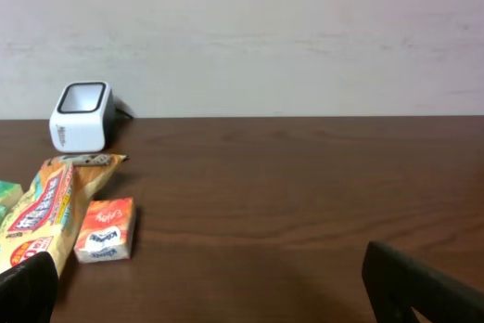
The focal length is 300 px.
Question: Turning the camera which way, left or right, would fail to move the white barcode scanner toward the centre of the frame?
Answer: right

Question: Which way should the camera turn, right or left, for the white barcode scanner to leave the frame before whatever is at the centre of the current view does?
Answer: right

